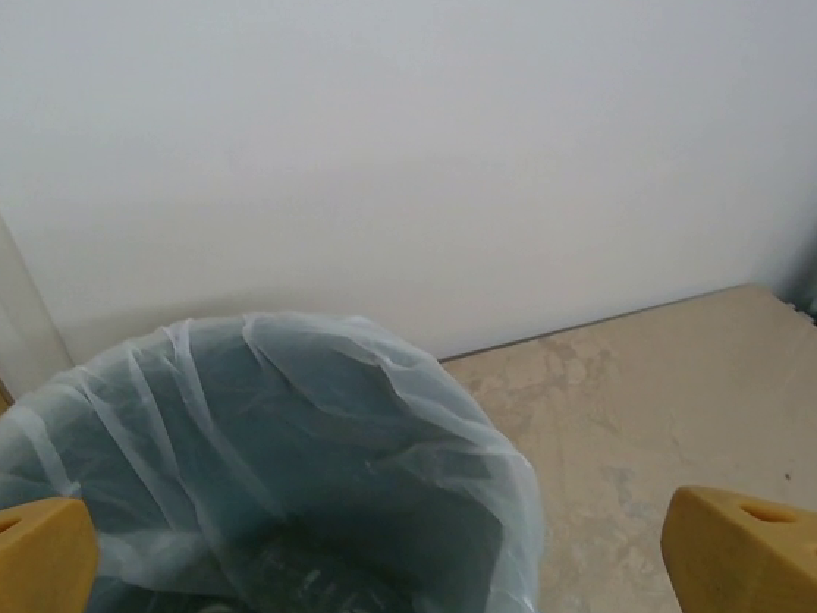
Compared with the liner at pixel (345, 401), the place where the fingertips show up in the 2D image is lower.
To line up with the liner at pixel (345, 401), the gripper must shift left.
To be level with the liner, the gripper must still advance 7.9 in.
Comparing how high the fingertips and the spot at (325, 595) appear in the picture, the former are higher.
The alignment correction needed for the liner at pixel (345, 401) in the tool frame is 0.6 in to the left and 4.6 in down.
